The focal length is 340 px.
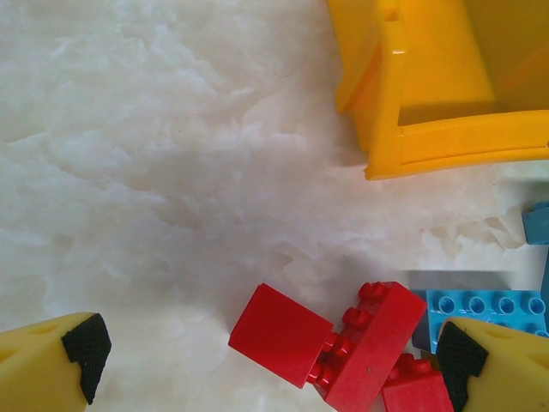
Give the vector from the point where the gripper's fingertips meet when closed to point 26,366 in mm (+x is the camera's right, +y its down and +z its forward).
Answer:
(-48, -4, -28)

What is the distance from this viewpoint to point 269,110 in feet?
0.696

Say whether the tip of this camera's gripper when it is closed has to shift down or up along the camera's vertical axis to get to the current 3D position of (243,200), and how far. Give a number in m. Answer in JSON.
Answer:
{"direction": "up", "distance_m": 0.039}

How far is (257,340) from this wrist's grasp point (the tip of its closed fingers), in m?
0.062

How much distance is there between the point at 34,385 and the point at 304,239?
0.145 m

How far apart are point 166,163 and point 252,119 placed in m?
0.059

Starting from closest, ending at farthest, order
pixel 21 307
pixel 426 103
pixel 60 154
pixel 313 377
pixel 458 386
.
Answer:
pixel 458 386 < pixel 313 377 < pixel 21 307 < pixel 60 154 < pixel 426 103

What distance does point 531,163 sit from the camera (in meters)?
0.217

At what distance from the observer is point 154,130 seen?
20.4 cm

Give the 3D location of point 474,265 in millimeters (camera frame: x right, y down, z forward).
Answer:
(122, 34, 198)

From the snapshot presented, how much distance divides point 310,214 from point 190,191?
71mm

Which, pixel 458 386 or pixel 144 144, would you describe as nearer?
pixel 458 386

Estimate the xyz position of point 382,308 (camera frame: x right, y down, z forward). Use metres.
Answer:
(0.053, 0.047, 0.158)

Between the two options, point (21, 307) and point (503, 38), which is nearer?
point (21, 307)

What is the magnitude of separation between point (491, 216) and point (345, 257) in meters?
0.097

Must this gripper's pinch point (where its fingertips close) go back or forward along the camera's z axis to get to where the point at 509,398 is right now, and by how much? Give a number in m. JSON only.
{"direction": "back", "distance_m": 0.026}

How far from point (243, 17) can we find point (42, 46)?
0.427 ft

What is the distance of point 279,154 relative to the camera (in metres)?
0.206

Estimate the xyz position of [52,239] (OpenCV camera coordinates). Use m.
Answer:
(-0.120, 0.017, 0.185)

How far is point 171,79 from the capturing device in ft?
0.698

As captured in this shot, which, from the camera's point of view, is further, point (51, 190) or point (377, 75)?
point (51, 190)

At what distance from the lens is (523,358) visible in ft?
0.220

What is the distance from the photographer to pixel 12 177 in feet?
0.628

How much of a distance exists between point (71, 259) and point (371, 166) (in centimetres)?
16.9

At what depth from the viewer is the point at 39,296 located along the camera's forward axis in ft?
0.583

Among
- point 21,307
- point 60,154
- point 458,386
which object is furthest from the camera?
point 60,154

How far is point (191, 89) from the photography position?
212 mm
